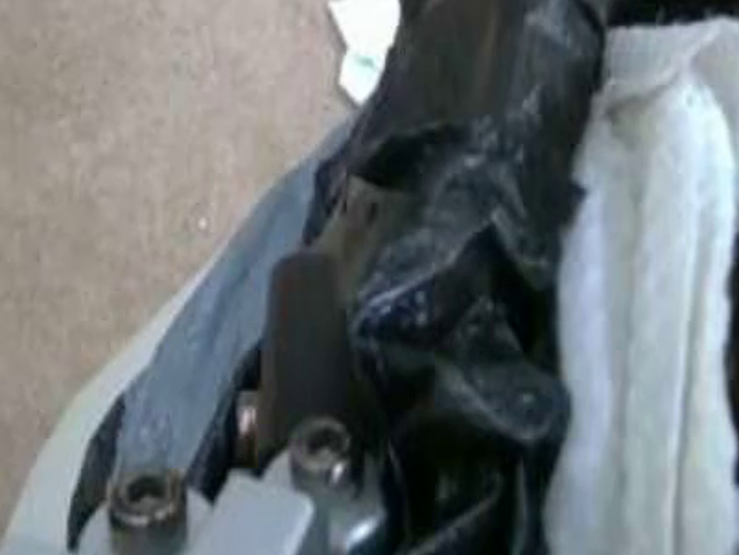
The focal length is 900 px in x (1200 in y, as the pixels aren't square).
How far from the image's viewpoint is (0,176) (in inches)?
19.84

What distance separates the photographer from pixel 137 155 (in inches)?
22.08

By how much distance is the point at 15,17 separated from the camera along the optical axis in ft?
1.80

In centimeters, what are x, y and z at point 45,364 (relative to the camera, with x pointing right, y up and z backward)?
(-17.6, -3.5, -47.9)

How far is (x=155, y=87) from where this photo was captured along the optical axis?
58.9cm

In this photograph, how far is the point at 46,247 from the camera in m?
0.51

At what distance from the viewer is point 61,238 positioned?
512mm

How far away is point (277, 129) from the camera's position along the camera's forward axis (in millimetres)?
636

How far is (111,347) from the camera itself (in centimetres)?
50.4

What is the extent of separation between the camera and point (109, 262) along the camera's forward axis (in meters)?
0.52
